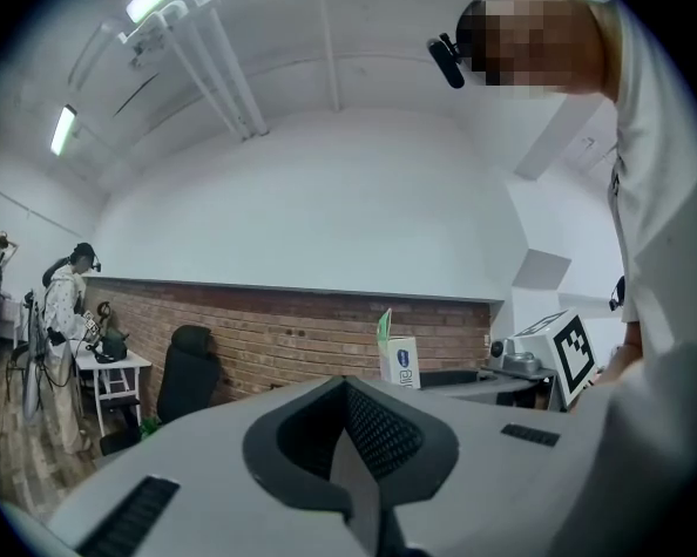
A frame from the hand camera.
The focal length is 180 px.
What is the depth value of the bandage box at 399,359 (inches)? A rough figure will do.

roughly 5 in

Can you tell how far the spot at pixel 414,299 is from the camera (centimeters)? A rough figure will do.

roughly 95 cm

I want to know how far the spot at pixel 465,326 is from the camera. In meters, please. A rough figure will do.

roughly 0.89 m

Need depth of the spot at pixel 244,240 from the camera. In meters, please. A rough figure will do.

roughly 0.96 m

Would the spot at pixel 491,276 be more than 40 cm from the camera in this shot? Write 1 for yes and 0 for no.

1

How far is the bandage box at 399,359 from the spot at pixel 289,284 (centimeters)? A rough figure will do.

roughly 82 cm

